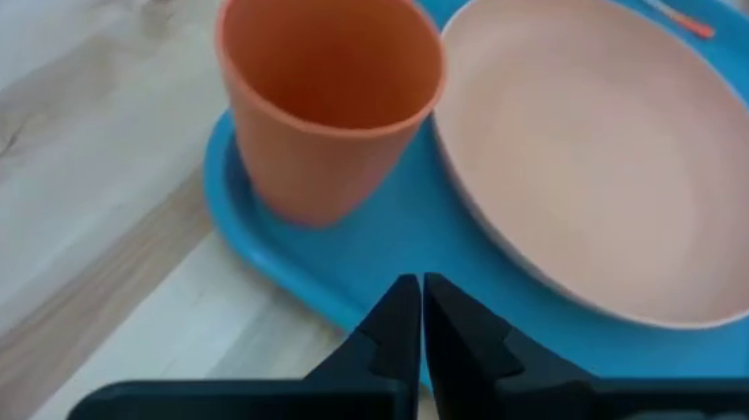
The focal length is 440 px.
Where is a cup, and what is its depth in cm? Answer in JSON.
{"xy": [329, 43], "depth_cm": 18.9}
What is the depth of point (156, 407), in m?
0.04
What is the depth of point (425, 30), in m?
0.17
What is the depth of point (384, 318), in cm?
7.9
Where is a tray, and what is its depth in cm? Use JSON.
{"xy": [412, 232], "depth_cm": 24.9}
